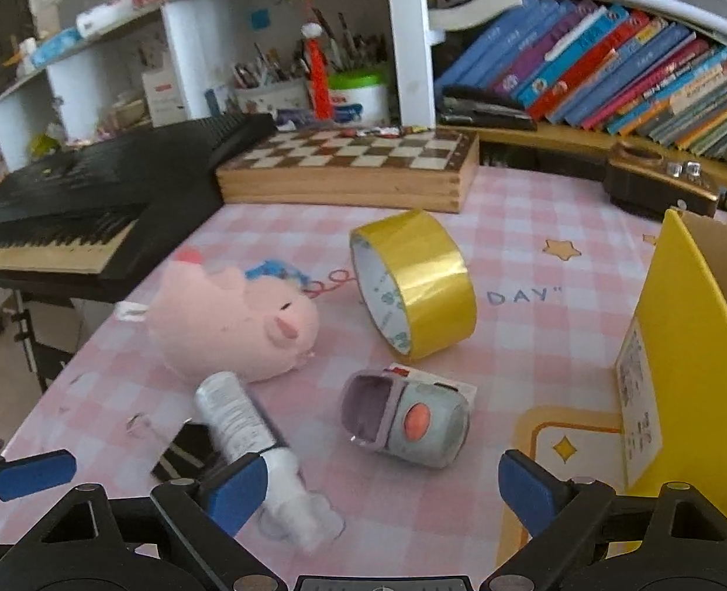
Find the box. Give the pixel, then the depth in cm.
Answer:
[694,370], 13.4 cm

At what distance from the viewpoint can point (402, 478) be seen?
0.694 ft

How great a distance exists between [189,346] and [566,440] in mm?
224

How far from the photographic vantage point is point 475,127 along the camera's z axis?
0.53 metres

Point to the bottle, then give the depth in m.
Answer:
(247,423), 0.212 m

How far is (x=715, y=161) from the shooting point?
1.484 ft

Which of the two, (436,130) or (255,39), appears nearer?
(436,130)

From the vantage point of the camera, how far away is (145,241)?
0.44 meters

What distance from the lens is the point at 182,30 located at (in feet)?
2.02

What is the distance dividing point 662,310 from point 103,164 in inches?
31.04

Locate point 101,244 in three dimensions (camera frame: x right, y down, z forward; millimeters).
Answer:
(-322, -72, 468)

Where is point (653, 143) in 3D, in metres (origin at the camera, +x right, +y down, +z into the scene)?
(0.398, -0.229, 0.490)

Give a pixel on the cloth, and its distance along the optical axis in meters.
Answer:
(530, 230), 0.391 meters

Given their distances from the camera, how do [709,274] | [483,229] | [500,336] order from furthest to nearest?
[483,229]
[500,336]
[709,274]

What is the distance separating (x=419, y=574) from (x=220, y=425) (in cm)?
12.7

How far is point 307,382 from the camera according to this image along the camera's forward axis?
27.4 cm

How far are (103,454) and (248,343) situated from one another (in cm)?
13.2

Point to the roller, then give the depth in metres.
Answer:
(407, 420), 0.187 metres

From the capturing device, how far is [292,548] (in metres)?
0.19

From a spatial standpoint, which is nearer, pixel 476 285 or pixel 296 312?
pixel 296 312

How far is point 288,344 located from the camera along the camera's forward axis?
25.3 centimetres
